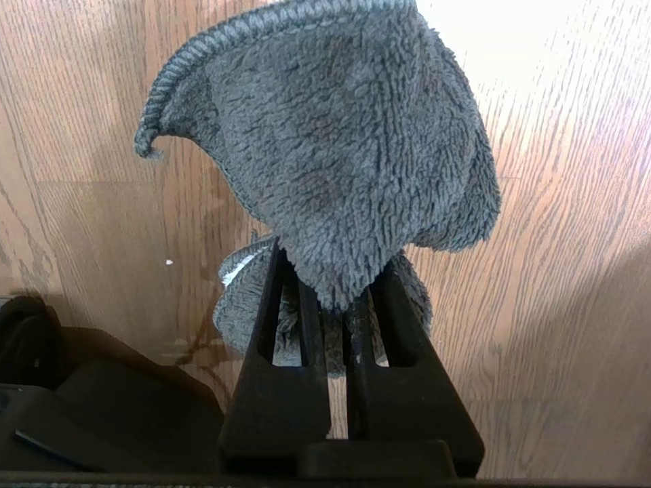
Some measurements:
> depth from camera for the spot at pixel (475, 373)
0.578 m.
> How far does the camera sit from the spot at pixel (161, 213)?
0.486 m.
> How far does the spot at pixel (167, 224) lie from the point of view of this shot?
0.493 m.
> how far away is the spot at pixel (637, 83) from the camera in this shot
0.423 m.
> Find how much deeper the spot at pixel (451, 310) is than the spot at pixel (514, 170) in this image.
0.074 m.
